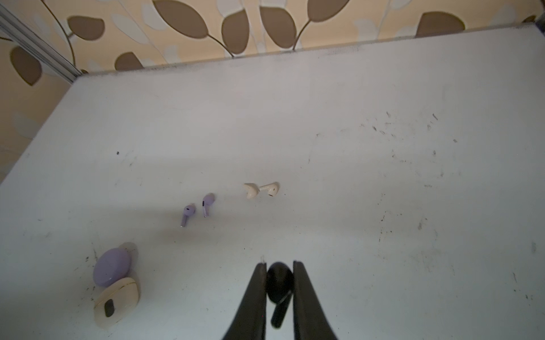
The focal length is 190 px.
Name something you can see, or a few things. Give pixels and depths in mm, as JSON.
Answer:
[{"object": "pebble-shaped lilac case", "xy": [112, 266], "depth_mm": 278}, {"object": "tabletop", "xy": [383, 162], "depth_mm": 300}, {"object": "cream case", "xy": [116, 302], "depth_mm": 253}]

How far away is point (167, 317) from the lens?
255 millimetres

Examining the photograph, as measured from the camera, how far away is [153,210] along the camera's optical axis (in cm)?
32.7

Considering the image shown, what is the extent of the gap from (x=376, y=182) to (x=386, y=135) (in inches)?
3.30

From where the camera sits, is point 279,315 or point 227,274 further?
point 227,274

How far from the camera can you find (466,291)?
0.717 ft

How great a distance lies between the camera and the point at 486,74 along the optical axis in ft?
1.116

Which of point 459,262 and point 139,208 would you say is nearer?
point 459,262

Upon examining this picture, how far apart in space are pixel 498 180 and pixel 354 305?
254 millimetres

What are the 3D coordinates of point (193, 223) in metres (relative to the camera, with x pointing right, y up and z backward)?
(-0.139, -0.088, -0.307)

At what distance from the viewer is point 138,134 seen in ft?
1.359

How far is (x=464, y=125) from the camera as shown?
0.999 ft

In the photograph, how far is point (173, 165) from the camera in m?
0.363

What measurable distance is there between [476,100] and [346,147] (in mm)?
231

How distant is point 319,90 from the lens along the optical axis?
388 millimetres

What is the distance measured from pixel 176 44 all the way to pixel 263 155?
0.393 metres

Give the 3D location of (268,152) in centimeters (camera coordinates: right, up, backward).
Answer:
(-1.9, 2.2, -34.2)

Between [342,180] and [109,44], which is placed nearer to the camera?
[342,180]
